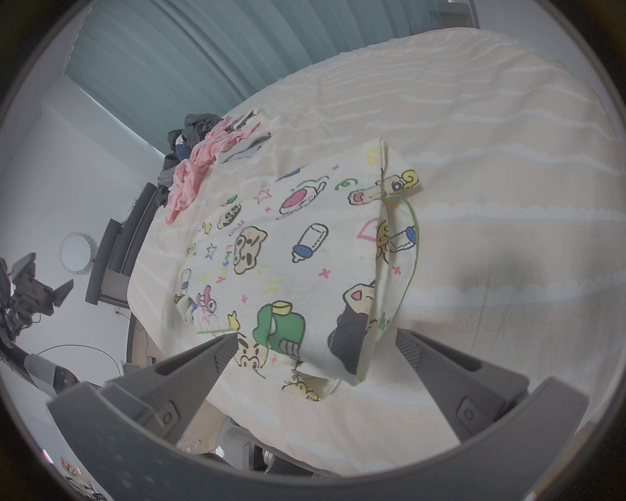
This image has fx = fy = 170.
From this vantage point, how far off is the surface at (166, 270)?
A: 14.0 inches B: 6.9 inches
A
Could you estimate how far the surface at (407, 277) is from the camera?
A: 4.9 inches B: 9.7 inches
A
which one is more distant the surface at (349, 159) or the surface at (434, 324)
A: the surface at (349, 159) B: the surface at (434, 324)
A
